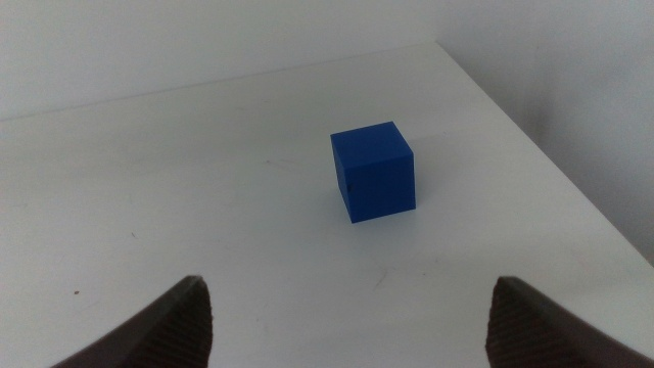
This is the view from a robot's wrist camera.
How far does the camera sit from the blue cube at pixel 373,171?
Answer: 32.3 centimeters
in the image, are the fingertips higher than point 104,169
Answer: no
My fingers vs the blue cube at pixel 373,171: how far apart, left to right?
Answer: 2.7 centimeters right
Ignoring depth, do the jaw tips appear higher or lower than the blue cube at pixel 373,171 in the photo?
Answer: lower
